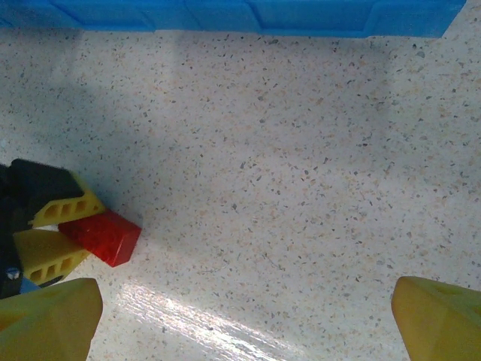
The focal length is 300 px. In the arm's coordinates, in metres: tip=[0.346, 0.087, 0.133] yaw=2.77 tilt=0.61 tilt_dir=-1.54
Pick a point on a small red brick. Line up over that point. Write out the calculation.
Small red brick: at (106, 233)
Where the gripper would land: (289, 247)
Error right in the image ≈ -0.141 m
Error up in the image ≈ 0.008 m
Image right, in the arm's axes = (cos(yaw), sin(yaw)) = (cos(2.77), sin(2.77)) = (-0.932, 0.363)
Image up, in the arm's axes = (-sin(yaw), cos(yaw)) = (-0.363, -0.932)
Move = error right * image right + error up * image up = -0.141 * (-0.932, 0.363) + 0.008 * (-0.363, -0.932) = (0.129, -0.059) m
New position = tip + move = (0.346, 0.087) + (0.129, -0.059) = (0.475, 0.028) m
Length of the move = sqrt(0.129^2 + (-0.059)^2) = 0.142 m
Lined up before the move (within 0.02 m)? 0.142 >= 0.02, so no
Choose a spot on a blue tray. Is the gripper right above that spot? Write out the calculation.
Blue tray: at (306, 18)
Where the gripper would land: (289, 247)
Error right in the image ≈ 0.019 m
Error up in the image ≈ 0.142 m
Image right, in the arm's axes = (cos(yaw), sin(yaw)) = (cos(2.77), sin(2.77)) = (-0.932, 0.363)
Image up, in the arm's axes = (-sin(yaw), cos(yaw)) = (-0.363, -0.932)
Move = error right * image right + error up * image up = 0.019 * (-0.932, 0.363) + 0.142 * (-0.363, -0.932) = (-0.069, -0.125) m
New position = tip + move = (0.346, 0.087) + (-0.069, -0.125) = (0.277, -0.038) m
Length of the move = sqrt((-0.069)^2 + (-0.125)^2) = 0.143 m
Lined up (within 0.02 m)? 0.143 >= 0.02, so no
